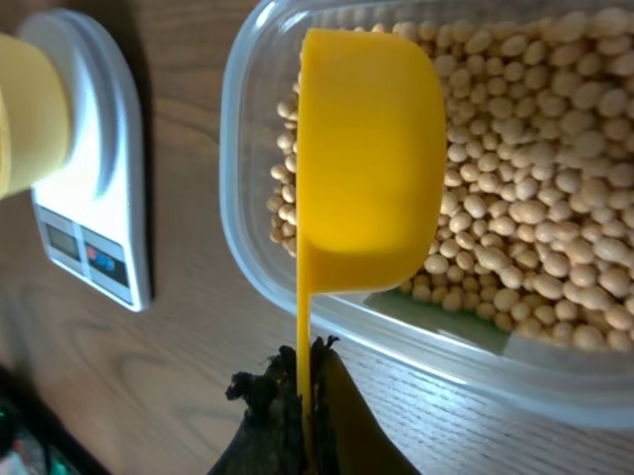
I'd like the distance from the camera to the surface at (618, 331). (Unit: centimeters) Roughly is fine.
12
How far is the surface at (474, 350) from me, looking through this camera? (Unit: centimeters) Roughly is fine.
13
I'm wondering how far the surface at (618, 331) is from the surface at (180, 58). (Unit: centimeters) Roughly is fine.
27
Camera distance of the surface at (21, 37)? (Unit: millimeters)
299
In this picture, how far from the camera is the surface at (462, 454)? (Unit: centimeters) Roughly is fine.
22
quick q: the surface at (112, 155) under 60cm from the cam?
yes
